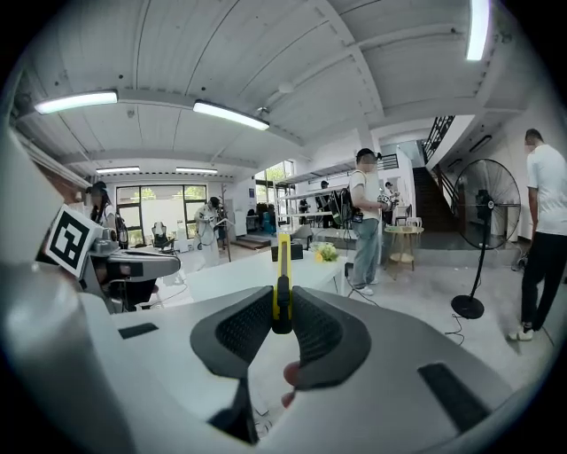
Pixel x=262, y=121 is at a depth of 1823 millimeters.
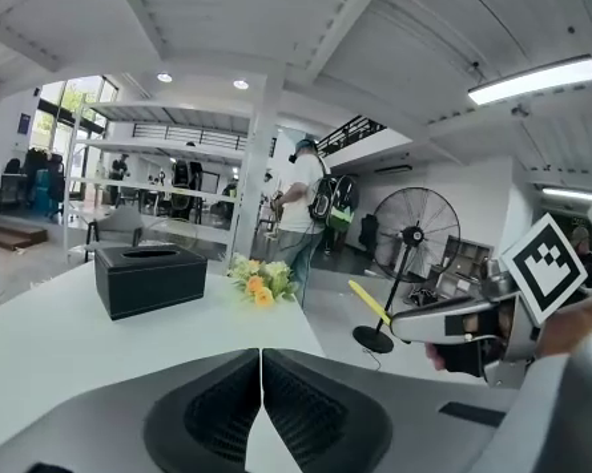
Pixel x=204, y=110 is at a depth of 1695 millimeters.
